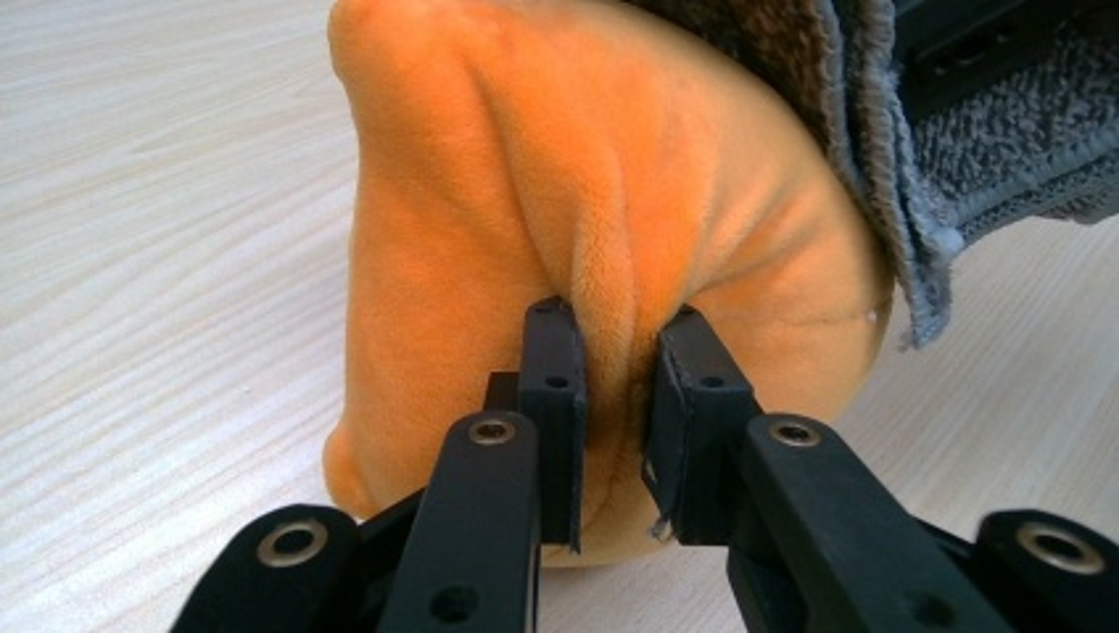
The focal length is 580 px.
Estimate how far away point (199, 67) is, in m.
0.288
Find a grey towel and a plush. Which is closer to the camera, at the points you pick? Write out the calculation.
Grey towel: pixel (1004, 159), depth: about 11.9 cm
Plush: pixel (592, 170), depth: about 9.4 cm
Comparison: 9.4 < 11.9
Answer: plush
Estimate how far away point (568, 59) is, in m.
0.105
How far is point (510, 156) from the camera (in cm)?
9.7
